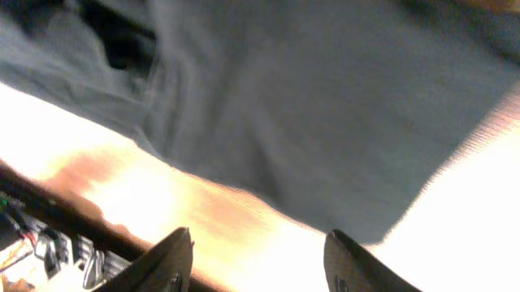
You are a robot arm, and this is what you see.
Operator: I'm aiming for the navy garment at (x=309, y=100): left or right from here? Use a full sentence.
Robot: Relative to the gripper, the navy garment at (x=309, y=100) is on the right.
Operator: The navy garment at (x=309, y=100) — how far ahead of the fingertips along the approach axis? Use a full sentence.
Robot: The along-axis distance from the fingertips to the navy garment at (x=309, y=100) works out to 87 mm.
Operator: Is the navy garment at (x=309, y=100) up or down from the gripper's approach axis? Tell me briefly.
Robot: Go up.
